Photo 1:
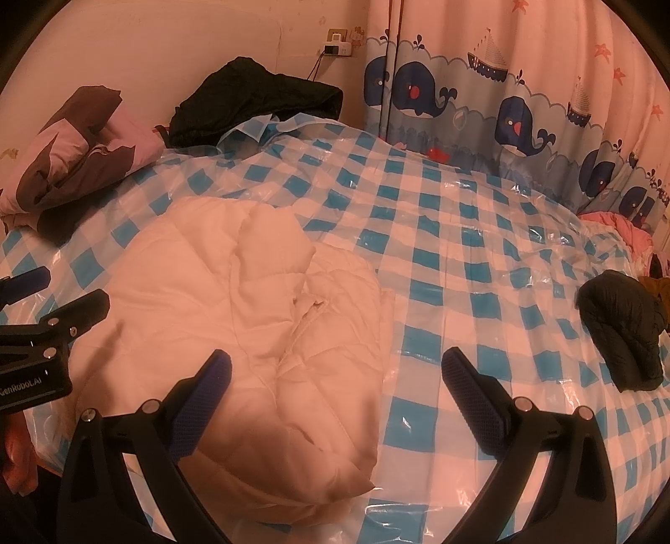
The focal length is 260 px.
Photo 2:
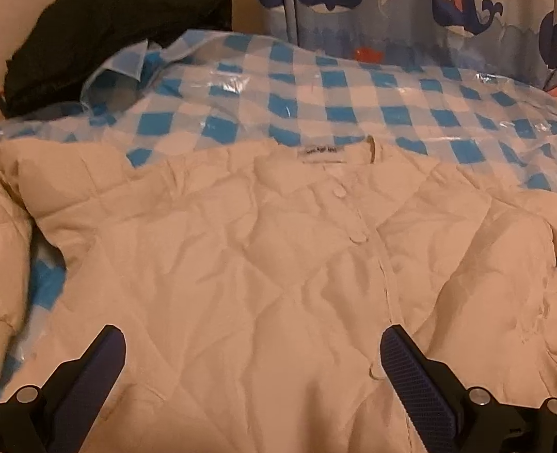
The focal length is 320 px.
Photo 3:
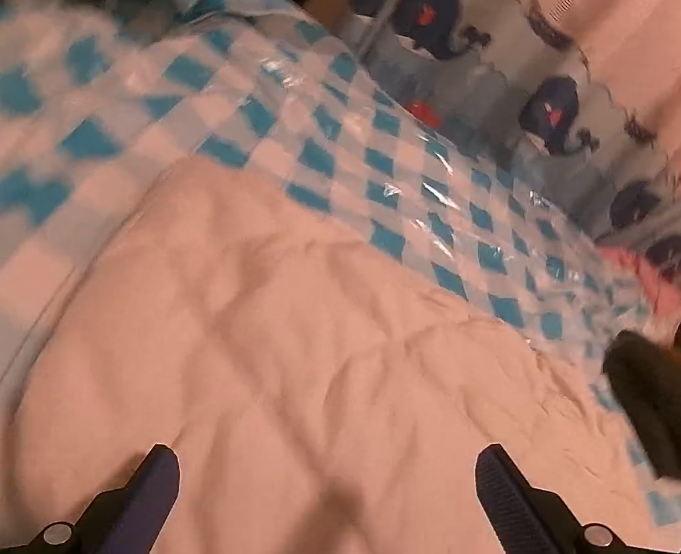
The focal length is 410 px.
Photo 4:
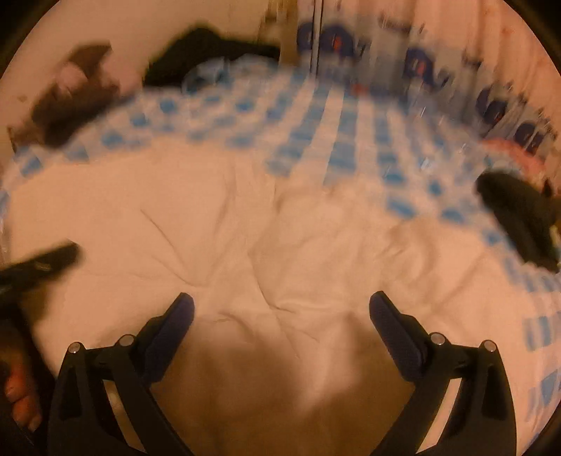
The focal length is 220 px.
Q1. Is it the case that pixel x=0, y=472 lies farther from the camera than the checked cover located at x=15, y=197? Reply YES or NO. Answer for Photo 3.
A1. NO

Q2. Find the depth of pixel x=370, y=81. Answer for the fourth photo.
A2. 30.8 inches

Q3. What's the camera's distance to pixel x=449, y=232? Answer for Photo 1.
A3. 22.2 inches

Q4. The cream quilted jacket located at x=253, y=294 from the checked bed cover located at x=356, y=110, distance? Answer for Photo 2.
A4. 18.4 inches

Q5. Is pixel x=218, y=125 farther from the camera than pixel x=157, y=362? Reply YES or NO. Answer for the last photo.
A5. YES

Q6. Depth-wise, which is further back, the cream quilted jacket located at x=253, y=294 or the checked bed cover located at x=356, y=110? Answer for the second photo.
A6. the checked bed cover

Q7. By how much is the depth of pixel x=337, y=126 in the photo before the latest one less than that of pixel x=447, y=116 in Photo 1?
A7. 5.0 inches

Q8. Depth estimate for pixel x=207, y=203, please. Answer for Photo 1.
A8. 9.5 inches

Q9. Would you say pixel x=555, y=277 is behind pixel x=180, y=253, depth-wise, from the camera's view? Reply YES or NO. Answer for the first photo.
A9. YES

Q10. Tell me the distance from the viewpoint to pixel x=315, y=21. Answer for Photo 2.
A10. 32.3 inches

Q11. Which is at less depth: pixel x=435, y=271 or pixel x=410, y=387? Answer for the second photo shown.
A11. pixel x=410, y=387

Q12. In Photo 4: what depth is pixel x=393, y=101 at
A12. 26.8 inches

